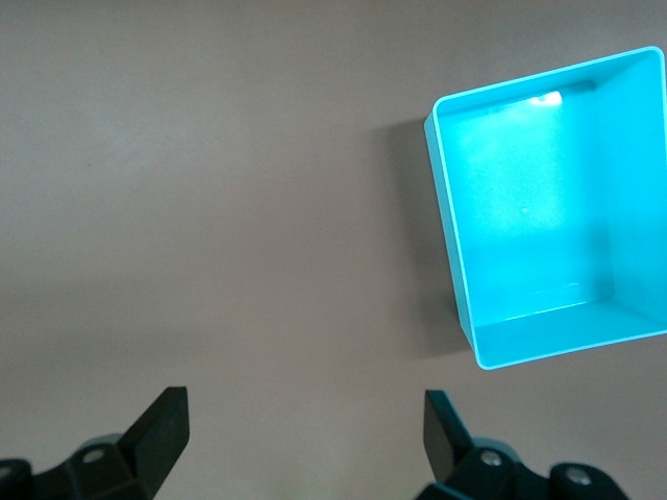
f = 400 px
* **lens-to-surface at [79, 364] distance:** 597 mm
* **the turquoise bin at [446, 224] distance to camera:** 507 mm
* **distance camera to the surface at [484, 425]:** 606 mm
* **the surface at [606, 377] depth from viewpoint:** 589 mm
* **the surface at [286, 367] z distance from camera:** 593 mm
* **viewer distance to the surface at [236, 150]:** 534 mm
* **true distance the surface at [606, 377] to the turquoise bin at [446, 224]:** 350 mm
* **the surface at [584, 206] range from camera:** 540 mm
